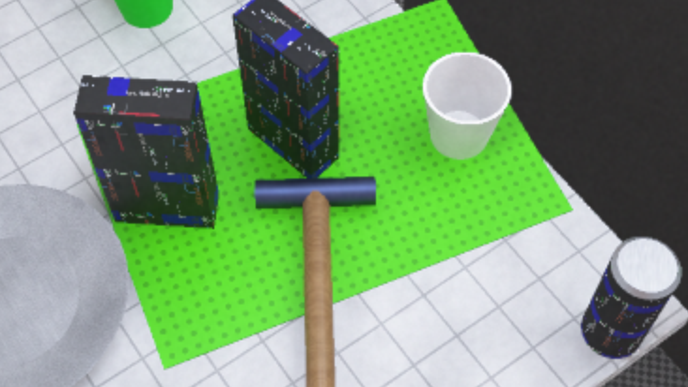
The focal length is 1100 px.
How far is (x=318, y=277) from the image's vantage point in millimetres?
958

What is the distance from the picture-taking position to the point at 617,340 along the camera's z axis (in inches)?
35.98

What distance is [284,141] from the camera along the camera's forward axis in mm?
1013

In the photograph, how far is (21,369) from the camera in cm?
93.7

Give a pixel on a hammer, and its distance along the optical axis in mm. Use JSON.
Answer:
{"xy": [320, 340], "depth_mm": 930}

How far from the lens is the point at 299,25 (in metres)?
0.901

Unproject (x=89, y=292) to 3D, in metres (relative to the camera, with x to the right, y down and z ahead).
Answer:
(-0.225, 0.087, 0.970)

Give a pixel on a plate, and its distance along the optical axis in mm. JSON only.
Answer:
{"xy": [2, 299], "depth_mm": 971}

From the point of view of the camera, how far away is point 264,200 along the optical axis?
3.282 ft

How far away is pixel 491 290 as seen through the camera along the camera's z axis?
38.71 inches

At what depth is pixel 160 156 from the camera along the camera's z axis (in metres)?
0.902

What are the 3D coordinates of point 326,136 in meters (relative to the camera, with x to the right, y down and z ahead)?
(-0.016, -0.052, 0.989)
